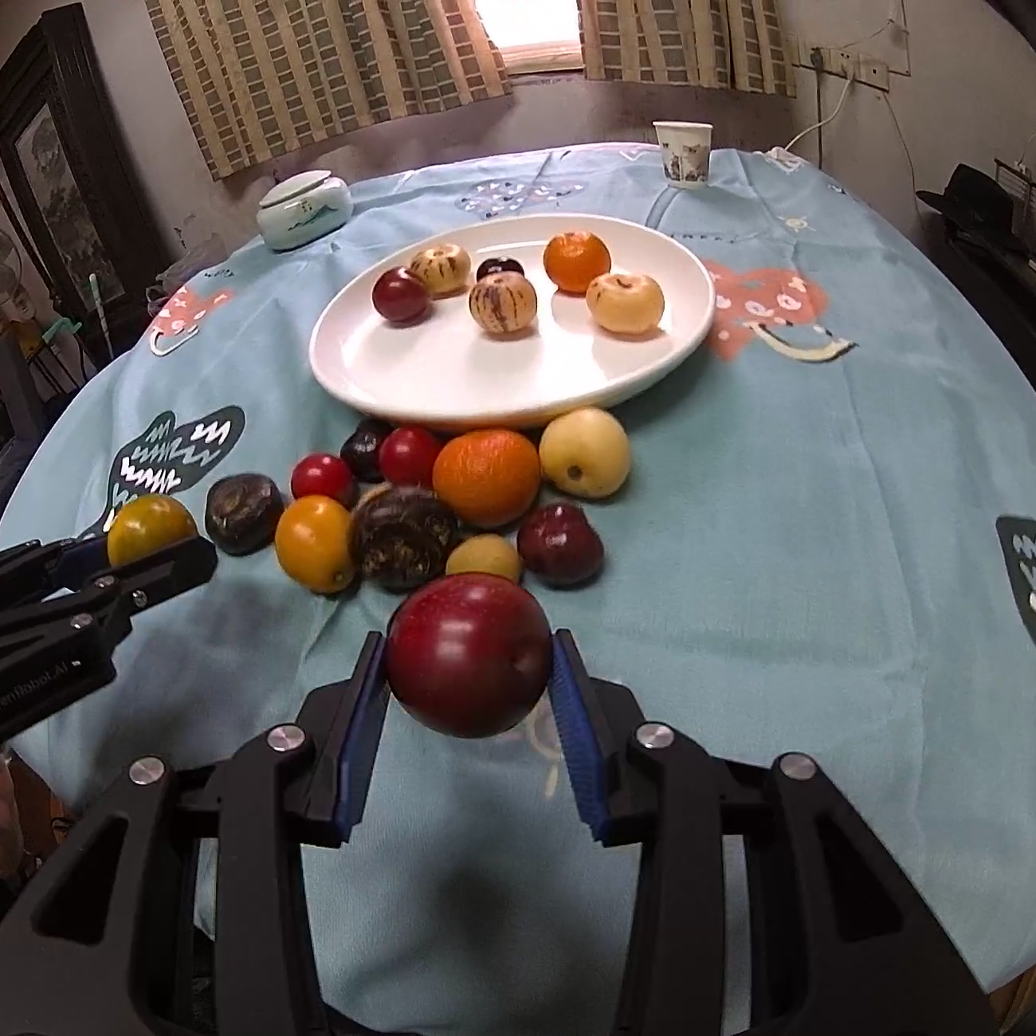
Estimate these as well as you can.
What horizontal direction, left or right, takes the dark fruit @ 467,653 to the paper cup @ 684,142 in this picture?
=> right
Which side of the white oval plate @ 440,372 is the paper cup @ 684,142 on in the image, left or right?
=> right
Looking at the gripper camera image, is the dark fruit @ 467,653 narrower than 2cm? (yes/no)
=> No
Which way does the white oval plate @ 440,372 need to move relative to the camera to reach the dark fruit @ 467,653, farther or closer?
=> closer
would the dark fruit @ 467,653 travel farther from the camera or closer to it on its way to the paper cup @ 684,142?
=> farther
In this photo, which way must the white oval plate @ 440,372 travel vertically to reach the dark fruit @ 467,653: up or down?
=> down
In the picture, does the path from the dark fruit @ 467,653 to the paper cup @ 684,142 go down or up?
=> up
